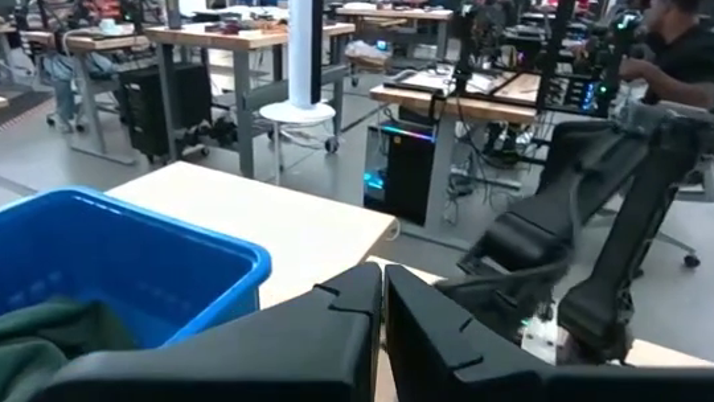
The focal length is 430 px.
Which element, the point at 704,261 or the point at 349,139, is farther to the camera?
the point at 349,139

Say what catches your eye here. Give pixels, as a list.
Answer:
- person (685,48)

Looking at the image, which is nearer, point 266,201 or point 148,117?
point 266,201

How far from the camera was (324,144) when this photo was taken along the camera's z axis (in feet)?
11.940

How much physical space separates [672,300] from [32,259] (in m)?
2.582

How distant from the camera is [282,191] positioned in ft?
3.904

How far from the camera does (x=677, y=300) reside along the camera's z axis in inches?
84.11

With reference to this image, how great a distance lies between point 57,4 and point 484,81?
11.074 ft

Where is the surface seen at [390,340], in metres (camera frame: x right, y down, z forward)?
(0.007, 0.030, 0.092)

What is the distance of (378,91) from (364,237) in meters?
1.439

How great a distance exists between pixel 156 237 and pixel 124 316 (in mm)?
169

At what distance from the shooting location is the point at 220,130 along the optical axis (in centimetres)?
298.2

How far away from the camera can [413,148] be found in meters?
2.520

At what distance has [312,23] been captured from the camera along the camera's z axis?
1.919 meters

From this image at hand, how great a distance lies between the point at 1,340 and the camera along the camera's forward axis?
0.509 meters

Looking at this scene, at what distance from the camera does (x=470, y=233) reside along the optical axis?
264.4cm

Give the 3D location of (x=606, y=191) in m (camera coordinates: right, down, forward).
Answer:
(0.245, -0.010, 0.425)

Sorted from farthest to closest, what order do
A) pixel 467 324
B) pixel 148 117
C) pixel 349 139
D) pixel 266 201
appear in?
1. pixel 349 139
2. pixel 148 117
3. pixel 266 201
4. pixel 467 324
